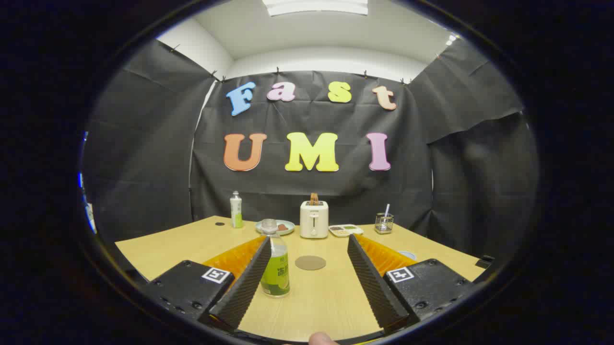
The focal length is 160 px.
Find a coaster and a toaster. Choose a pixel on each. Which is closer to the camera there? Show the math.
Coaster: pixel (310, 262), depth ≈ 38.4 cm
Toaster: pixel (314, 212), depth ≈ 61.4 cm
Depths: 38.4 < 61.4
Answer: coaster
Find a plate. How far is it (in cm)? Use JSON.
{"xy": [286, 223], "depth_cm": 78.0}
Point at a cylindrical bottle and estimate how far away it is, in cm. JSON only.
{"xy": [276, 278], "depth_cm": 19.7}
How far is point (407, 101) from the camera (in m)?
1.022
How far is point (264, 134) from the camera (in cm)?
98.9
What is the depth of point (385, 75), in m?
1.104
